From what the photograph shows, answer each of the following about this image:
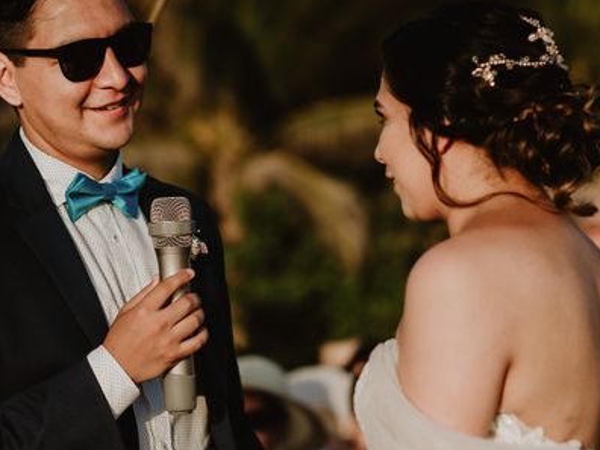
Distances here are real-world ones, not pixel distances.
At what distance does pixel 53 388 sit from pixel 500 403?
88cm

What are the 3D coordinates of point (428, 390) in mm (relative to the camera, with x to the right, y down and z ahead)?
(239, 308, 3007)

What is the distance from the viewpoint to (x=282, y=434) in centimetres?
712

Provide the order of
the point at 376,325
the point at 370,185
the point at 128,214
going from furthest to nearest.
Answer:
the point at 370,185
the point at 376,325
the point at 128,214

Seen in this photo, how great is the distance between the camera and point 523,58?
128 inches

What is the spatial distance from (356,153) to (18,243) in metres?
14.0

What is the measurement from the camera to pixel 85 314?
334cm

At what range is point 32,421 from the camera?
10.4 feet

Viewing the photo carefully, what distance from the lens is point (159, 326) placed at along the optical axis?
3158 millimetres

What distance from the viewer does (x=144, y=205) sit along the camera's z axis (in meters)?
3.75

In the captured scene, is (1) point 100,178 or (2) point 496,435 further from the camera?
(1) point 100,178

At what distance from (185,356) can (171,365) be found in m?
0.03

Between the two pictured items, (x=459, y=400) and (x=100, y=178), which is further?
(x=100, y=178)

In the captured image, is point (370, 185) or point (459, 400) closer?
point (459, 400)

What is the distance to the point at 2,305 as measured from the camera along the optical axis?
10.7 feet

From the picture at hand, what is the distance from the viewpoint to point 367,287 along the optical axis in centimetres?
1264

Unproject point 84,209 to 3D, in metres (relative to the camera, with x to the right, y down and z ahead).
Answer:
(-0.48, -0.03, 3.55)

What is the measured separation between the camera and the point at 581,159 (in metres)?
3.29

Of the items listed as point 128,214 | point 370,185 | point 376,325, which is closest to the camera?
point 128,214

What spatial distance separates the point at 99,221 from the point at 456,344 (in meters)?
1.00

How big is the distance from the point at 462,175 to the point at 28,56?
1.00 meters

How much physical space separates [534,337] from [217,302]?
954mm

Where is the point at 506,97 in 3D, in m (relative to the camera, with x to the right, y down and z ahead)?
(0.41, -0.25, 3.19)
